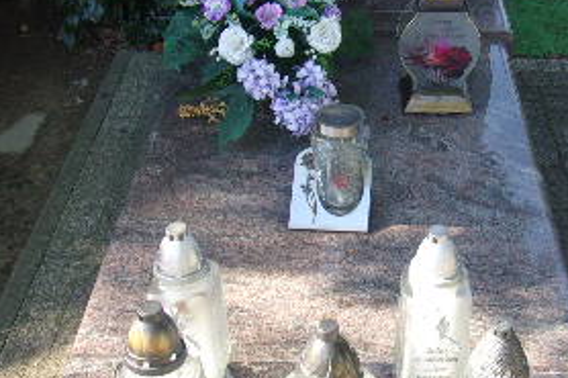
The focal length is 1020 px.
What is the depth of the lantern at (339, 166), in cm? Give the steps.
Edges: (338, 101), (341, 216)
Physical size ≈ 21.2 cm
Size in the image = √((341 - 338)² + (216 - 101)²) = 115 px
Depth = focal length × physical size / size in the image = 1020 × 21.2 / 115 = 188.0 cm
